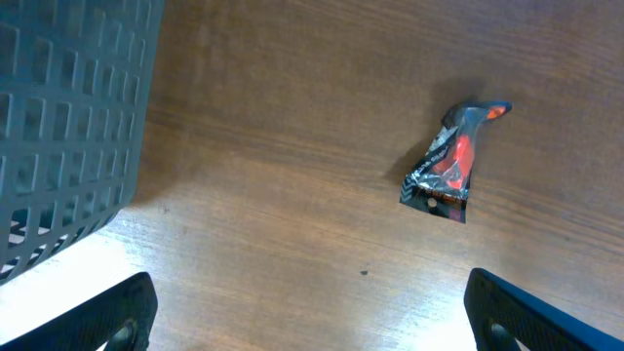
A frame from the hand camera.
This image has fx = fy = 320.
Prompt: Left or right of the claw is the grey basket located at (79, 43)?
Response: left

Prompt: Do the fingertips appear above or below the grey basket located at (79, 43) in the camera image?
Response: below

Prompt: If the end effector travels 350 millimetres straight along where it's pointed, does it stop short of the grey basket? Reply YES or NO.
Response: NO

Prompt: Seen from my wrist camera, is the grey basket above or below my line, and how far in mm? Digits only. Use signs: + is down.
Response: -59

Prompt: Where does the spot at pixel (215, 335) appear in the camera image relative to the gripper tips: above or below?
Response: below

